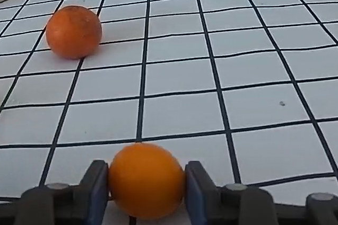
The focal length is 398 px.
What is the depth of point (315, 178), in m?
0.163
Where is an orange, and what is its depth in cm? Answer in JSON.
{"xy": [146, 181], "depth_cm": 13.1}
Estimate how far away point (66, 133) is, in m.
0.216
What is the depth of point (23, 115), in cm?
23.7
